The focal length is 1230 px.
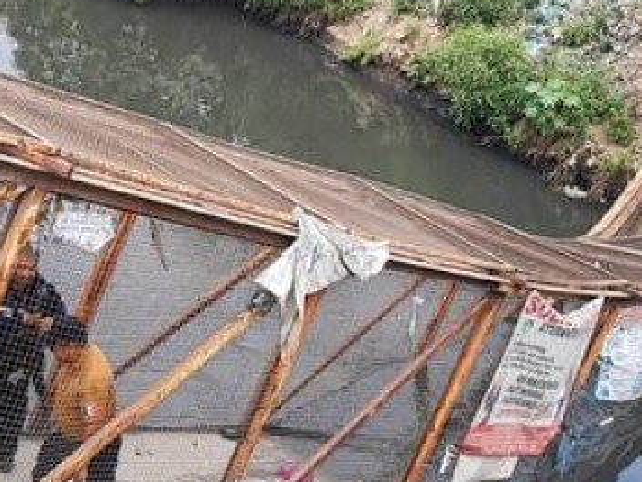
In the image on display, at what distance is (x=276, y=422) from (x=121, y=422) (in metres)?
2.06

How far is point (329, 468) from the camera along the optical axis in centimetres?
705

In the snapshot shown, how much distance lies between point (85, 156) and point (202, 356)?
41.5 inches

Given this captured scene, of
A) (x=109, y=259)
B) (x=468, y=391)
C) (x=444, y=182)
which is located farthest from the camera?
(x=444, y=182)

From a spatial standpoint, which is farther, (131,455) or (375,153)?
(375,153)

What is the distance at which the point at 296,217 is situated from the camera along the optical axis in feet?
17.1

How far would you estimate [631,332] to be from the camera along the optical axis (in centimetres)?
836

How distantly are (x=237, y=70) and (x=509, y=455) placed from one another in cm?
980

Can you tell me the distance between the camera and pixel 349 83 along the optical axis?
1615cm

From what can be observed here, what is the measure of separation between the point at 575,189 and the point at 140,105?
204 inches

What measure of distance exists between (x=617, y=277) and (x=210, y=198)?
4032mm

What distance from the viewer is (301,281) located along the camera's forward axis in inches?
204

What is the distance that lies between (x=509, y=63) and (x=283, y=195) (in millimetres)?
9245

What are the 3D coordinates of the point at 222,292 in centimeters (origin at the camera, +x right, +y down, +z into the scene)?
(-48, 25, 609)

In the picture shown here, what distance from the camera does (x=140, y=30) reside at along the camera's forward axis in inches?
663

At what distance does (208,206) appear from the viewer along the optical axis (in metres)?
4.79

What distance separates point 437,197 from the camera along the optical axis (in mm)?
13526

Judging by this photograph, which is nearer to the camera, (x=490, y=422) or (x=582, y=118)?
(x=490, y=422)

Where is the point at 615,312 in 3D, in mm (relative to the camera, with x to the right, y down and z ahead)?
(1906, 463, 7879)

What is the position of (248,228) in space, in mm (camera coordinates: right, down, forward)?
(-293, -52, 5051)

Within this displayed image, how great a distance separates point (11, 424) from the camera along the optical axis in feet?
18.0

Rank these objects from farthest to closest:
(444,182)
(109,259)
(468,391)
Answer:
(444,182) → (468,391) → (109,259)

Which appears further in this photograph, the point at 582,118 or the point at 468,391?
the point at 582,118
